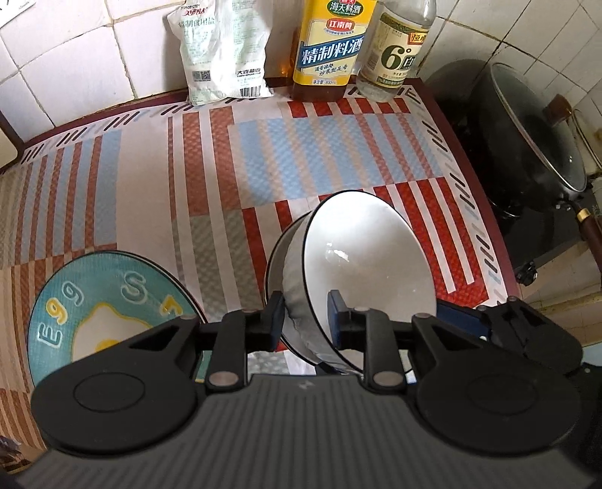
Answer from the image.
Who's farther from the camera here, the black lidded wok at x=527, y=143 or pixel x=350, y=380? The black lidded wok at x=527, y=143.
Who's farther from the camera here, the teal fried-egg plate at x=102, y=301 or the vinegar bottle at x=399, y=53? The vinegar bottle.
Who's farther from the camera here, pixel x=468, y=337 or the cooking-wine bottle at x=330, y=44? The cooking-wine bottle at x=330, y=44.
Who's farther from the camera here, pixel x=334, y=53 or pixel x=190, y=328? Pixel x=334, y=53.
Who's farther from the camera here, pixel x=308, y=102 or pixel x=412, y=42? Pixel x=308, y=102.
